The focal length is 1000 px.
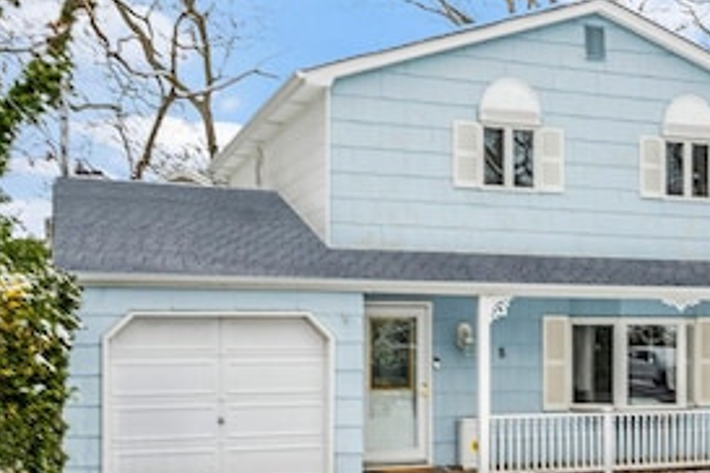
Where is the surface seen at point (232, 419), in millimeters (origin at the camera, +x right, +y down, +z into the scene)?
(-1483, 2268, 12504)

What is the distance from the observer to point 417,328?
46.1 feet

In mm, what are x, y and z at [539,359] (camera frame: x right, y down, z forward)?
(2686, 1788, 14313)

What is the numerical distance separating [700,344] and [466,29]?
5.80m

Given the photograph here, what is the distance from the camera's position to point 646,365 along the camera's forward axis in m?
14.7

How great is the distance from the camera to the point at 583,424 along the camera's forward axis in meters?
13.5

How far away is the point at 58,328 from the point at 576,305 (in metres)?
7.48

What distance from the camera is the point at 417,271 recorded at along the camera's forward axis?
43.3ft

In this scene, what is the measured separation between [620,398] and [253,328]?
18.3 feet

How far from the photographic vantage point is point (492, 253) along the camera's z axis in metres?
14.3

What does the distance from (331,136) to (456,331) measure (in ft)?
10.4

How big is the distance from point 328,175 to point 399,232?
1.23 m

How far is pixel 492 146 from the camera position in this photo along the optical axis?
48.3 ft

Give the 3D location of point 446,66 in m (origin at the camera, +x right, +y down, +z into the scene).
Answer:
(1.33, -2.40, 14.63)

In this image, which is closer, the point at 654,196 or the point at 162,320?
the point at 162,320

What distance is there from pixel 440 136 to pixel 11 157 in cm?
959

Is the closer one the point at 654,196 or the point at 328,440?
the point at 328,440

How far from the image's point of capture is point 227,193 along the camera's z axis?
1621 centimetres

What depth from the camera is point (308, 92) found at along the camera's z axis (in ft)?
47.4

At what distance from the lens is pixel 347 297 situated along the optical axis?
12.8 metres
